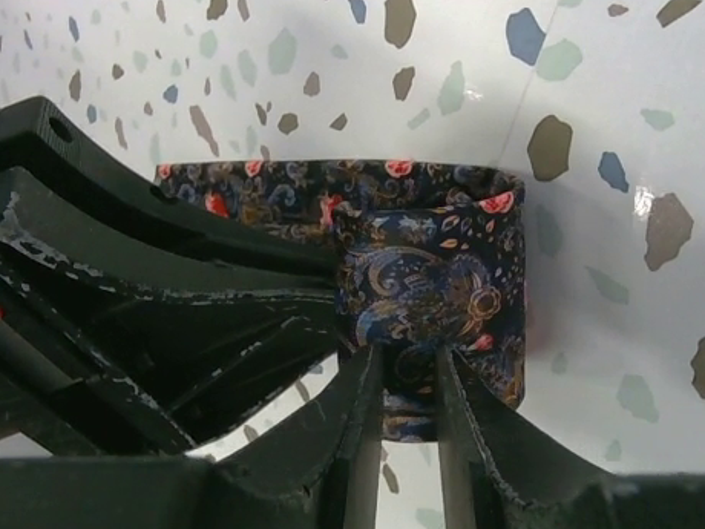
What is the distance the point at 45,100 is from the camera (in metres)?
0.170

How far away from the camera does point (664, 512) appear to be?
30mm

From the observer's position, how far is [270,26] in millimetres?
254

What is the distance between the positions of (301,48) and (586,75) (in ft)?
0.402

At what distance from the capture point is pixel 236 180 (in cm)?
28.8

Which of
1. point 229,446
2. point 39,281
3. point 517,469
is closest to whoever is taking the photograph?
point 517,469

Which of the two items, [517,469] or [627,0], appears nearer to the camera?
[517,469]

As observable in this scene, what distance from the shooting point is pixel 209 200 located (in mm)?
308

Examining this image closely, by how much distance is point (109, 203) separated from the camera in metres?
0.177

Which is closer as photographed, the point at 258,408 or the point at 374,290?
the point at 374,290

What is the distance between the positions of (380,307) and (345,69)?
11.7 cm

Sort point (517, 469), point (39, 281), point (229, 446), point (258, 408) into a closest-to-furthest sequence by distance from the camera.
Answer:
point (517, 469)
point (39, 281)
point (258, 408)
point (229, 446)

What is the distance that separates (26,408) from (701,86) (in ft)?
0.598

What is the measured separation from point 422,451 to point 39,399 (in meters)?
0.144

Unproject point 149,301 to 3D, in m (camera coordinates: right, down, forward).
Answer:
(-0.050, 0.009, 0.154)

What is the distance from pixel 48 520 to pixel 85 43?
0.411 meters

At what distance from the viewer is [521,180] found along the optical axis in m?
0.181

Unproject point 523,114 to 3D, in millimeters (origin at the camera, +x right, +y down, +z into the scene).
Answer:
(51, -44, 176)

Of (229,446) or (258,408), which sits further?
(229,446)

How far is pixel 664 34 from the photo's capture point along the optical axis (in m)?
0.142

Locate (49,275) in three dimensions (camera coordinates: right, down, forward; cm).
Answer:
(-6.8, 0.3, 14.3)

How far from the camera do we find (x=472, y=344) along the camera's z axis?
146mm

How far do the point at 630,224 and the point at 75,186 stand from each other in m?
0.152
